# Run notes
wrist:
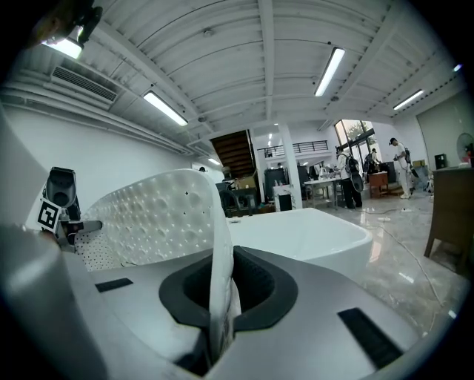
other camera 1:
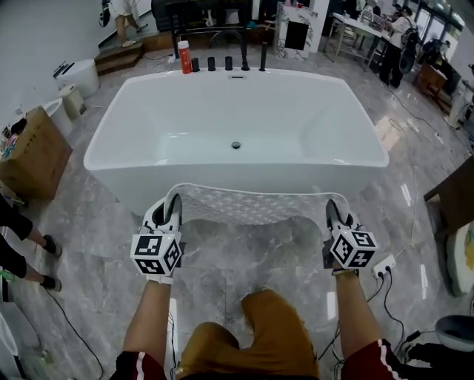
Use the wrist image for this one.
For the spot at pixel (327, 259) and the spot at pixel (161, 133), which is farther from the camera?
The spot at pixel (161, 133)
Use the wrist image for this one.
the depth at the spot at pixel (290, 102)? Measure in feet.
7 ft
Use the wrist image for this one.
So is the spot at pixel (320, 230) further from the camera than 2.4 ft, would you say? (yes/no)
No
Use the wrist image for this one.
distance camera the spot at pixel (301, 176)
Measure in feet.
9 ft
